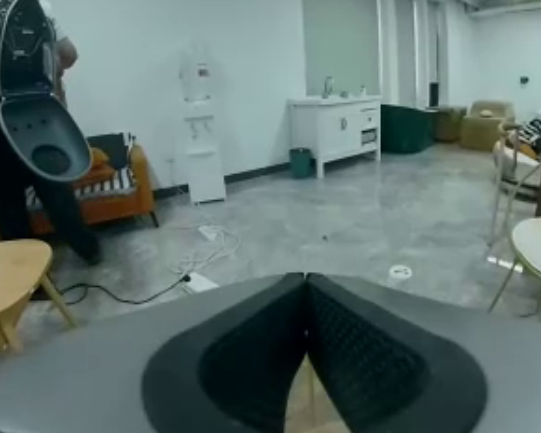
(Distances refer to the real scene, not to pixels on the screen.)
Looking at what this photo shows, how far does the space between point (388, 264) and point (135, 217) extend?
1882 mm

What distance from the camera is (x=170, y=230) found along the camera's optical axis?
2.03 metres

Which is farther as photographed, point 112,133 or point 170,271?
point 112,133

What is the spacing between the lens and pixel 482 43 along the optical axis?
4.03m

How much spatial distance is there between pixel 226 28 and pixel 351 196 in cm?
195.4

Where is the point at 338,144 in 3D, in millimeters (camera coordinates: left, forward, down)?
(-702, 2787, -724)

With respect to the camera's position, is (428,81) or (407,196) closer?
(407,196)

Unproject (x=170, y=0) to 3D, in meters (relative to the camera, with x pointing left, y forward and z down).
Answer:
(0.947, 1.953, -1.814)

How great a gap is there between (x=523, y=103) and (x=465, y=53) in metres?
1.58

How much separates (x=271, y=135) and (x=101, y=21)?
193.5 centimetres

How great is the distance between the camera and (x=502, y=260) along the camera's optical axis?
4.294 feet

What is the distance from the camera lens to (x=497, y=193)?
1289mm

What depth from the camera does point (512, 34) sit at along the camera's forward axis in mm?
3491

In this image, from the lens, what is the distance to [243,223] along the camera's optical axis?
6.849 feet

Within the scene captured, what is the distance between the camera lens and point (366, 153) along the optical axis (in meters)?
3.46

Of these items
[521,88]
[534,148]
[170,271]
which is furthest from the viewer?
[521,88]

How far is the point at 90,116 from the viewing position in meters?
2.07

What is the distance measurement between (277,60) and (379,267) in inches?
89.26

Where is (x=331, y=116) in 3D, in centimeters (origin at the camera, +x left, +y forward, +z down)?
(-59.4, 260.2, -96.6)

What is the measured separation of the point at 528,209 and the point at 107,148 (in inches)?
131.10

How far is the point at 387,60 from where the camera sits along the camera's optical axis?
3.38 metres

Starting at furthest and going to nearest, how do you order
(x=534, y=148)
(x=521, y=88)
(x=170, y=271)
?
(x=521, y=88), (x=534, y=148), (x=170, y=271)
